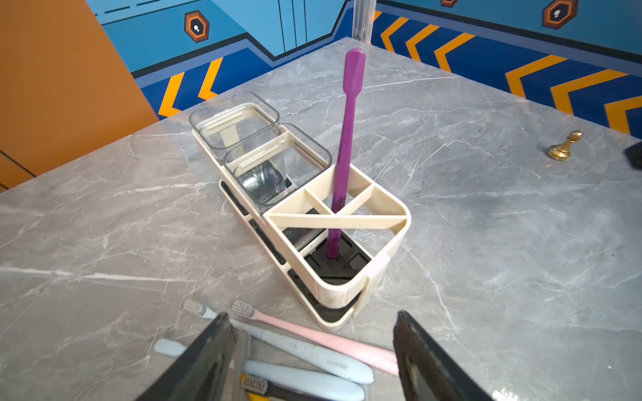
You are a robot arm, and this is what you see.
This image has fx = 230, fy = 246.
Can you see if the white toothbrush holder located at <389, 205> is left of the fingertips? Reply YES or NO.
NO

sideways offset the gold chess pawn located at <564, 145> vs gripper
Round it.
Right 0.36 metres

Do you know how far the fingertips are from the purple toothbrush located at <343, 145>? Round it.
0.11 metres

in gripper-cam coordinates, is the white toothbrush holder located at <389, 205> an up move or a down move?
Up

Could you estimate how far the white toothbrush holder located at <389, 205> is from the camera? Round it.
0.16 metres

